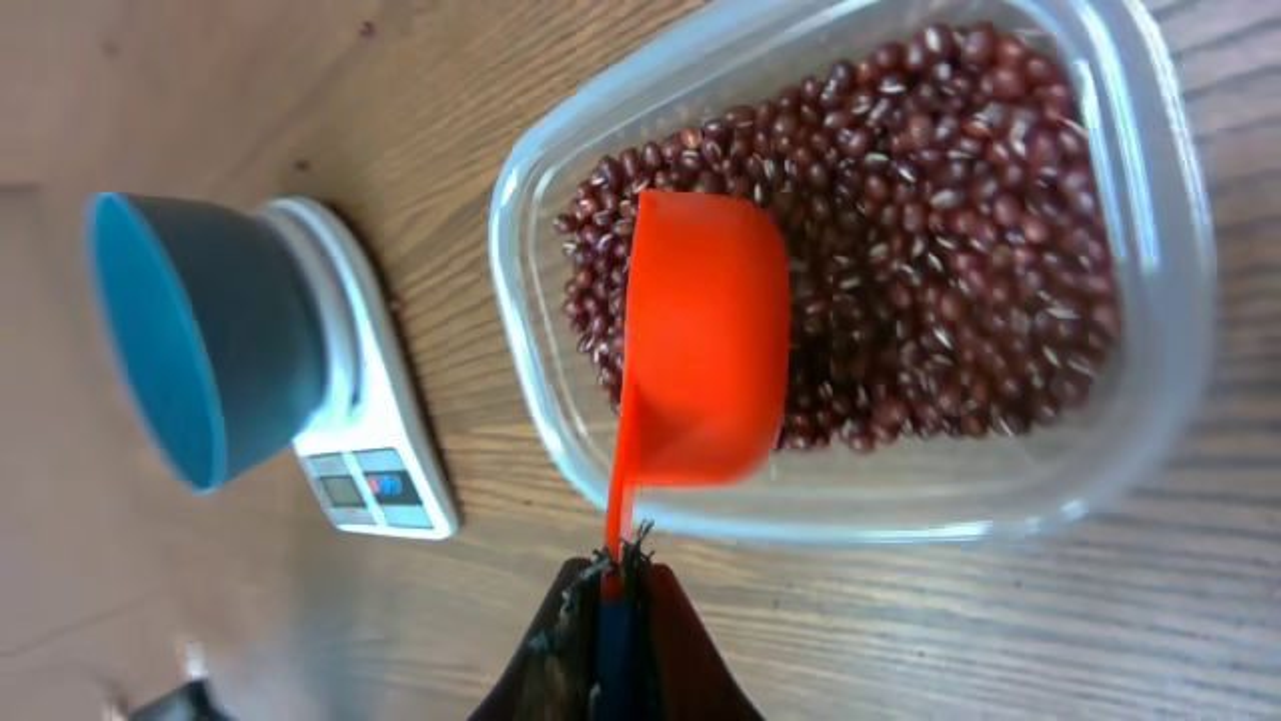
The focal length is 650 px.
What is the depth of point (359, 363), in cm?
36.6
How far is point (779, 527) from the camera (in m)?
0.151
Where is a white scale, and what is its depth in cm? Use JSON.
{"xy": [363, 443], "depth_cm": 39.6}
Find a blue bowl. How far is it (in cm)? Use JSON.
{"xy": [203, 289], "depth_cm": 29.8}
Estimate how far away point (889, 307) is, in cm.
16.0
